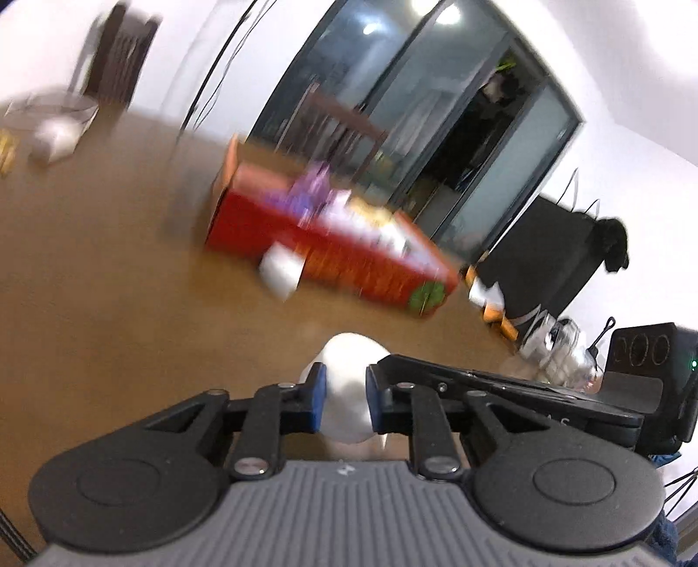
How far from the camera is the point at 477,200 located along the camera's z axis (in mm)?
2552

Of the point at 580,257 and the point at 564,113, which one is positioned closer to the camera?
the point at 580,257

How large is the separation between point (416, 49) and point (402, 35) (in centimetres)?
13.9

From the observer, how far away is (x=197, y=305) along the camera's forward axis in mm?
228

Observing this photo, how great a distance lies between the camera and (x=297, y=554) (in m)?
0.04

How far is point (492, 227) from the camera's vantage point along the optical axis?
276.6 cm

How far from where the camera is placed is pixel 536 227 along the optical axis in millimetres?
742

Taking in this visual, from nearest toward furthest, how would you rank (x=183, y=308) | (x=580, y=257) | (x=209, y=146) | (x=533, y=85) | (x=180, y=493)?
(x=180, y=493)
(x=183, y=308)
(x=209, y=146)
(x=580, y=257)
(x=533, y=85)

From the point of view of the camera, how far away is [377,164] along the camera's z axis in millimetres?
2239

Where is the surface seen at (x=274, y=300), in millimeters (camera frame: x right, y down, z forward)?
(-67, 8, 290)

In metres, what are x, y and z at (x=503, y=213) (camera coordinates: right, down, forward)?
(1.427, -0.714, 2.693)

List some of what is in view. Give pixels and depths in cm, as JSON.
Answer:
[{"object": "glossy brown wooden bench", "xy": [109, 284], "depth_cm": 18.7}]

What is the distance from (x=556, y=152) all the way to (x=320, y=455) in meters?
3.24

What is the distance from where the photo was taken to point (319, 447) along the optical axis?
18.7cm

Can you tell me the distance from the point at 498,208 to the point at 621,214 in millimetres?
1209

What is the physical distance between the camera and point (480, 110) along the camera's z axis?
8.260ft

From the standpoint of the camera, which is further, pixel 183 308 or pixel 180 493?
pixel 183 308

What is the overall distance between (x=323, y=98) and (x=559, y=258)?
3.433ft
